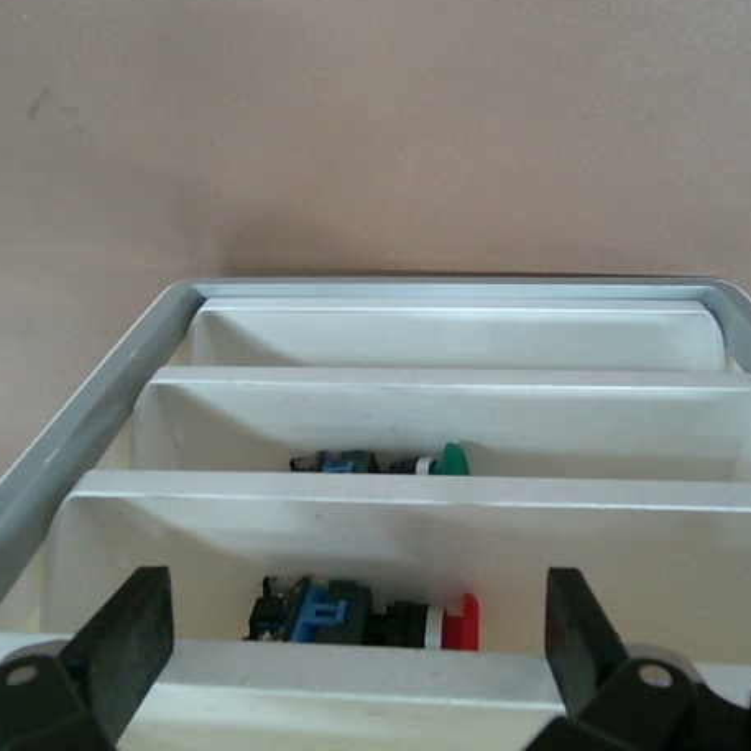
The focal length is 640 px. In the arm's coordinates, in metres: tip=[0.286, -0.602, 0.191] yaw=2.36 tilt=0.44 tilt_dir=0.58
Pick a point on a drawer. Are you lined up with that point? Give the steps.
Drawer: at (362, 677)
Going straight down, the gripper lands at: (359, 604)
Gap right in the image: about 0.004 m
Gap up in the image: about -0.002 m
Image right, in the arm's axes = (cos(yaw), sin(yaw)) = (cos(2.36), sin(2.36)) = (-0.710, 0.704)
Image up, in the arm's axes = (-sin(yaw), cos(yaw)) = (-0.704, -0.710)
Move = gap right * image right + gap up * image up = 0.004 * (-0.710, 0.704) + (-0.002) * (-0.704, -0.710) = (-0.001, 0.004) m
Target = tip + move = (0.286, -0.602) + (-0.001, 0.004) = (0.285, -0.598) m
Length of the move = sqrt((-0.001)^2 + 0.004^2) = 0.004 m
Lined up (within 0.02 m)? 0.004 < 0.02, so yes
